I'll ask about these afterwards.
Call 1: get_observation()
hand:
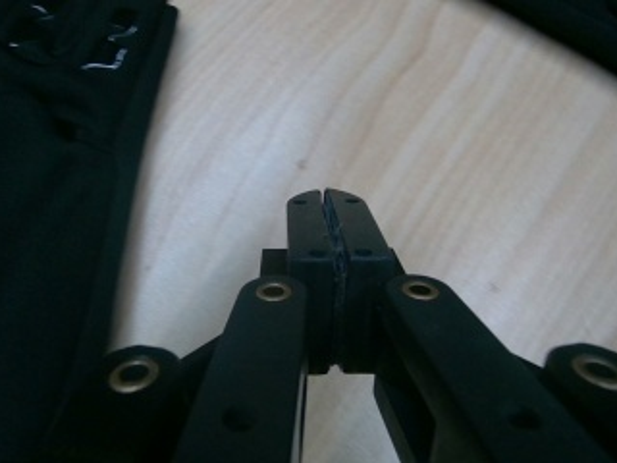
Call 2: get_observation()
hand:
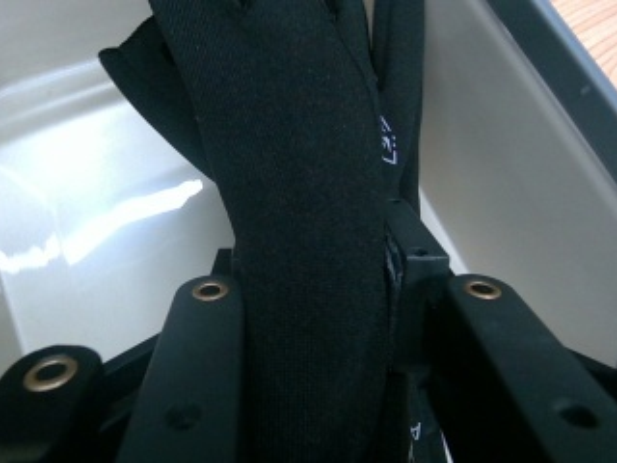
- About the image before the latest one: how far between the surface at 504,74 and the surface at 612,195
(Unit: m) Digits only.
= 0.061
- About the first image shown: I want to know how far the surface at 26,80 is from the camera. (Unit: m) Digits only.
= 0.131
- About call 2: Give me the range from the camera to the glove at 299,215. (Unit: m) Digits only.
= 0.082
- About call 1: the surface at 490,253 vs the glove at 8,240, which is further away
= surface at 490,253
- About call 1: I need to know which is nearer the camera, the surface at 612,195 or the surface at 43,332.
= surface at 43,332
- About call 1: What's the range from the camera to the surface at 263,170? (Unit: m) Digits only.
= 0.148
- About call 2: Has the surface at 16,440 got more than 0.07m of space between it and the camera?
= nope
